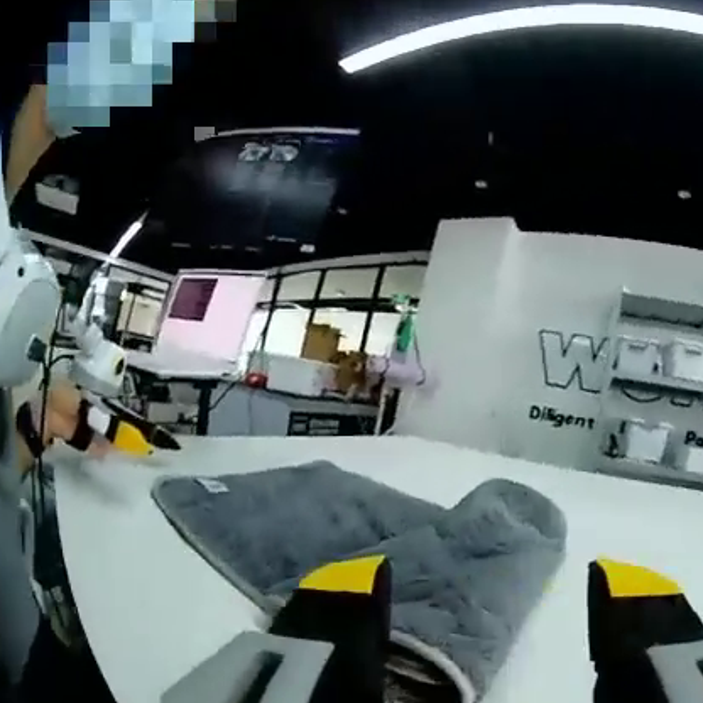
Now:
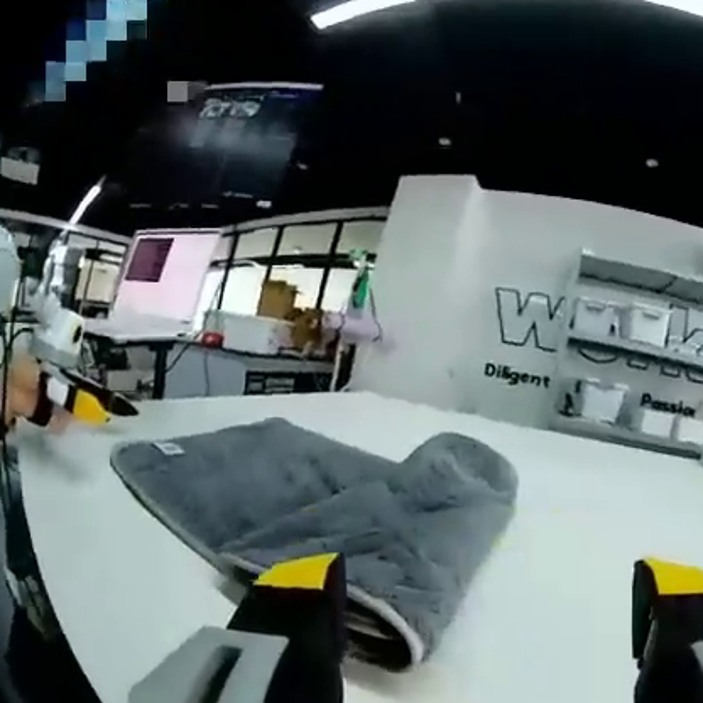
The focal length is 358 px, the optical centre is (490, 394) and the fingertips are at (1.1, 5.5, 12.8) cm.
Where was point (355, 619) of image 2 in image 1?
[403, 663]
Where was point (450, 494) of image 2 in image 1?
[499, 541]
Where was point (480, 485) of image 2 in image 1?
[528, 531]
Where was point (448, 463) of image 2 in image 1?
[500, 512]
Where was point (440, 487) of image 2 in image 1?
[489, 534]
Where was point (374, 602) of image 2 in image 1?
[427, 649]
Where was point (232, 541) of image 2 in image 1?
[278, 584]
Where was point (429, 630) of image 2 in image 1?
[481, 677]
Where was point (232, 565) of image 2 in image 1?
[276, 605]
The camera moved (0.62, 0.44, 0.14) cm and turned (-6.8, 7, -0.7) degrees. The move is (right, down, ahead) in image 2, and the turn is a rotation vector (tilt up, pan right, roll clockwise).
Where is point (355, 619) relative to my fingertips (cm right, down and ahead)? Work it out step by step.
Same point in image 1: (403, 663)
Lens distortion: too large to triangulate
Estimated depth ≈ 14.7 cm
Right of the camera ≈ -6.9 cm
Down from the camera ≈ 11.5 cm
From the fingertips = (right, down, depth) - fingertips = (-6.9, 11.5, 14.7) - (1.1, 5.5, 12.8) = (-8.0, 6.0, 1.9) cm
Between the fingers? no
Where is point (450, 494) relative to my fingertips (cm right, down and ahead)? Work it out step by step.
Same point in image 1: (499, 541)
Lens distortion: small
With the camera's turn undone = (499, 541) rotated by (6.8, -7, 0.7) degrees = (454, 494)
Shift in x = 454 - 450 = 4 px, too small to triangulate
Estimated depth ≈ 33.5 cm
Right of the camera ≈ -3.9 cm
Down from the camera ≈ 9.7 cm
From the fingertips = (right, down, depth) - fingertips = (-3.9, 9.7, 33.5) - (1.1, 5.5, 12.8) = (-5.0, 4.2, 20.7) cm
Between the fingers? no
